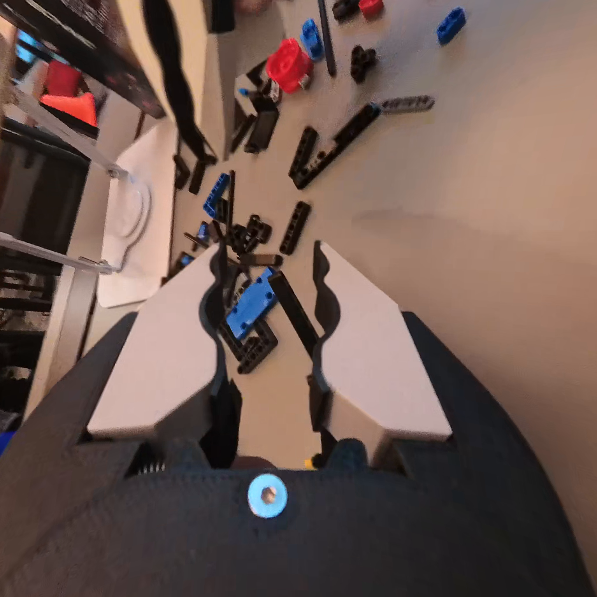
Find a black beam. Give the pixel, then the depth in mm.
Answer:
(295, 311), 196 mm

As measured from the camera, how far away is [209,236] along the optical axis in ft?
0.922

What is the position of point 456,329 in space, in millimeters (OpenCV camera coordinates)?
(76, 14, 163)

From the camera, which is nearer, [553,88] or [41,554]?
[41,554]

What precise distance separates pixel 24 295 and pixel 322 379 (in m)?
3.473

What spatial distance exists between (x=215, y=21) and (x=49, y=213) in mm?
1381

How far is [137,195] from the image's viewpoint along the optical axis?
36.0 cm

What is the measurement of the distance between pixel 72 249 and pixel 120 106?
250 millimetres

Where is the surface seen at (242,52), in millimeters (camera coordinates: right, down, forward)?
(-28, -120, 143)

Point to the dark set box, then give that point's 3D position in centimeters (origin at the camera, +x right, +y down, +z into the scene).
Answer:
(50, 6), at (-19.8, -23.4, 21.8)

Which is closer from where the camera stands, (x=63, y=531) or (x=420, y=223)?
(x=63, y=531)

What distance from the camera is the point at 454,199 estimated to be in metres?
0.169

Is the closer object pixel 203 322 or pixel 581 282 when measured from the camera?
pixel 203 322

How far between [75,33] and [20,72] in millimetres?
3558

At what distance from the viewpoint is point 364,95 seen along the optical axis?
0.207 metres

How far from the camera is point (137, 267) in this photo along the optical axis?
1.149 feet

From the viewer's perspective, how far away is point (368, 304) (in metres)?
0.098

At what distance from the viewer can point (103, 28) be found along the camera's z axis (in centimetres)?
24.6

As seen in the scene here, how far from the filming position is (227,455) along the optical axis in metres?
0.231
